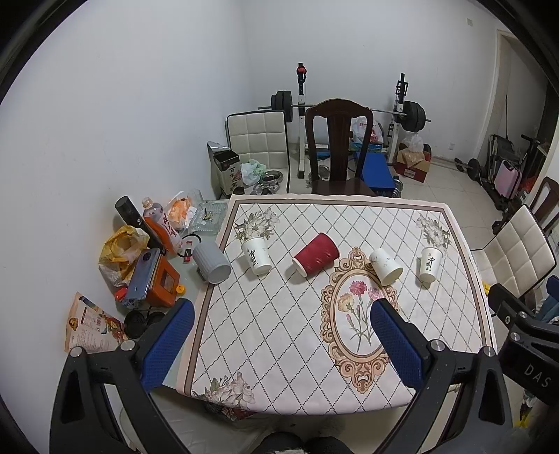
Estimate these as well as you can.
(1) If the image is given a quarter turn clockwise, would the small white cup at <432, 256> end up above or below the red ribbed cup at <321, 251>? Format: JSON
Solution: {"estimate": "below"}
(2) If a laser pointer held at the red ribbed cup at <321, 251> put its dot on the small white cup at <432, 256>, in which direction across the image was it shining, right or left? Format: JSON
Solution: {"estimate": "right"}
